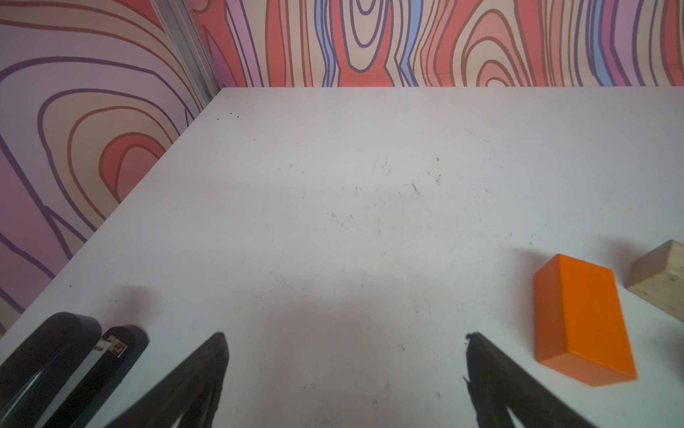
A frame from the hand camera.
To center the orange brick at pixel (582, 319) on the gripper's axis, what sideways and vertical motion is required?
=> right by 0.132 metres and down by 0.022 metres
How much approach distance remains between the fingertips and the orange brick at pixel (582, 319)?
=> 0.030 metres
